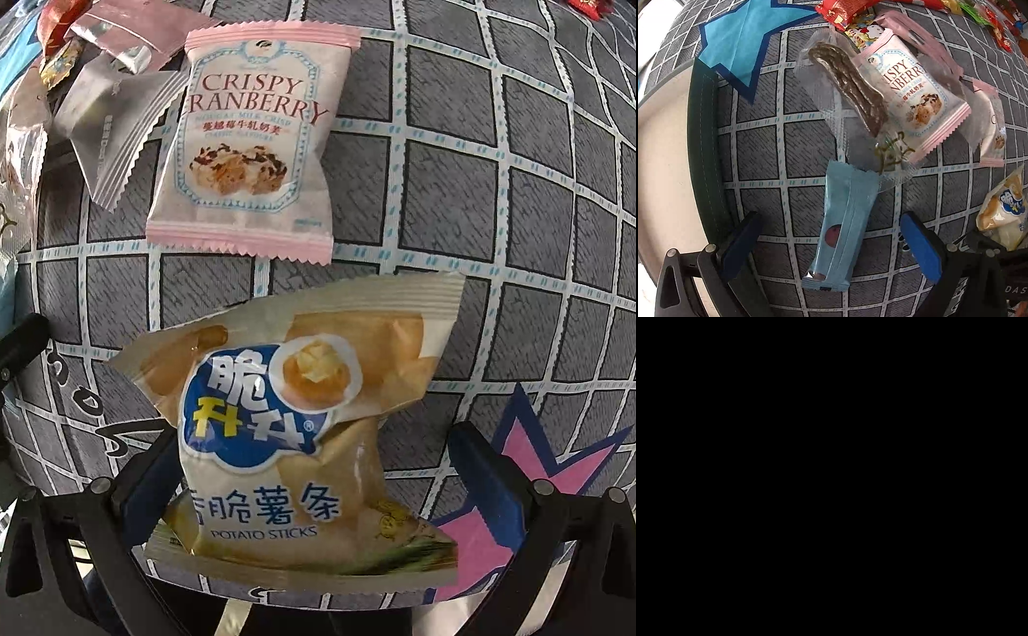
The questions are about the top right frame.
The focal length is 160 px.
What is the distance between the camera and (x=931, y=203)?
0.109m

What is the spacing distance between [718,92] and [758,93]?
0.043 meters

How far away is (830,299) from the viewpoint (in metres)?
0.111

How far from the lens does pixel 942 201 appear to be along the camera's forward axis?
0.108 metres

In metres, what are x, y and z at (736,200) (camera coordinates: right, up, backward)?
(-0.075, -0.032, -0.108)

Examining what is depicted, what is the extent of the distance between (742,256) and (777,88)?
0.111 m

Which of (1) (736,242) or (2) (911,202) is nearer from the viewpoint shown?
(1) (736,242)

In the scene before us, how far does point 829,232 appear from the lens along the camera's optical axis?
0.092 metres

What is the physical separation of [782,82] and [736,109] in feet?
0.132

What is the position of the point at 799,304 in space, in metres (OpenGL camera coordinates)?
(-0.033, -0.144, -0.111)

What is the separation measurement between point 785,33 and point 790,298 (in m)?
0.239

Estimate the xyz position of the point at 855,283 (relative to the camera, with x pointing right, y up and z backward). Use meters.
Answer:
(0.020, -0.109, -0.111)

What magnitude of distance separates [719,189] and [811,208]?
74 mm

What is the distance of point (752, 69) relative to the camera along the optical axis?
0.103 meters

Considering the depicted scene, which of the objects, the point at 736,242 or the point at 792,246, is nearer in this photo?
the point at 736,242

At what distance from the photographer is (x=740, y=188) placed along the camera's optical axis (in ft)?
0.354

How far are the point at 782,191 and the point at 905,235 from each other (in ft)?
0.299

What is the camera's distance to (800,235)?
10.9cm

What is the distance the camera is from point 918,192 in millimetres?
108

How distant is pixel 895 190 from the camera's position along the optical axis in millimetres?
108

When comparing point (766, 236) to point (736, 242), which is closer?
point (736, 242)
